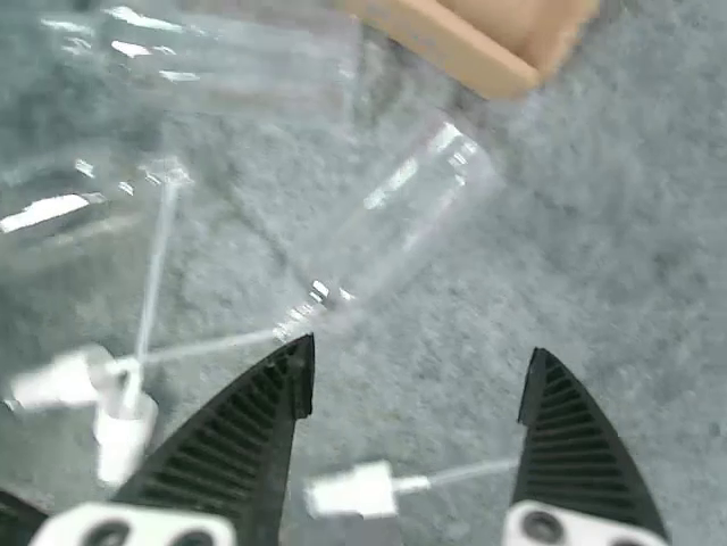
How far is the open bottle at [398, 222] from me, looking through this camera (centimetres)? Number only. 23.2
I'd like the distance from the camera to the spot at pixel [420, 282]. [centimetres] Number only. 23.7
how far away is the open bottle at [398, 222] from the spot at pixel [406, 490]
[centimetres] Number only. 13.4
Now find how far the spot at pixel [420, 282] is from the spot at pixel [445, 215]. [centimetres] Number only. 3.3
ok so the spot at pixel [518, 395] and the spot at pixel [145, 519], which one is further away from the camera in this shot spot at pixel [518, 395]
I'd like the distance from the camera to the spot at pixel [445, 215]. [centimetres] Number only. 23.2
Give me the direct distance from the spot at pixel [543, 311] to the spot at pixel [518, 395]. [centimetres] Number only. 4.3
I need the actual distance from the spot at pixel [145, 519] to the spot at pixel [666, 150], not the on-screen one. [centimetres] Number only. 24.2
